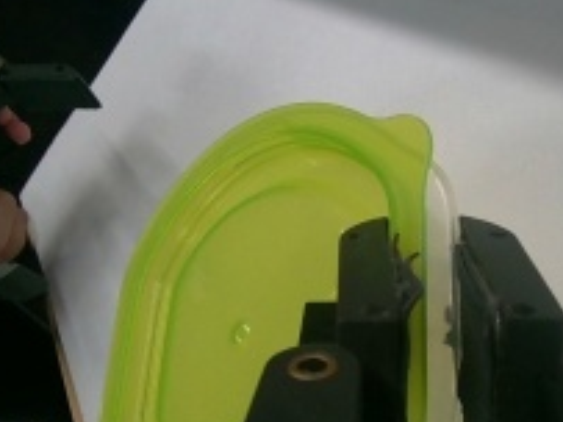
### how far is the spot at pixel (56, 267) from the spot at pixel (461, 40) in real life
29.2 centimeters

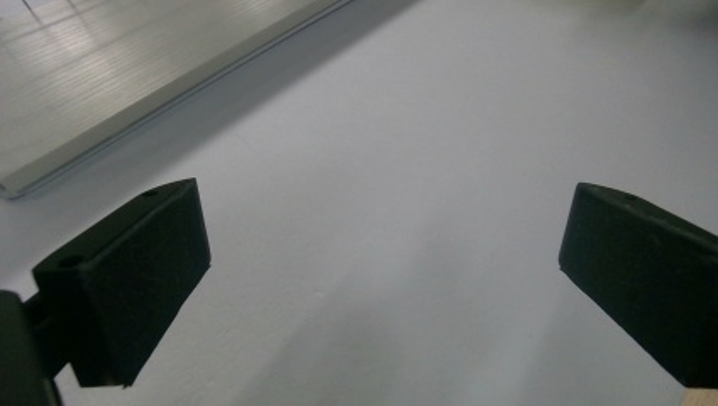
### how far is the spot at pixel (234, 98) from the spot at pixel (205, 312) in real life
13.0 centimeters

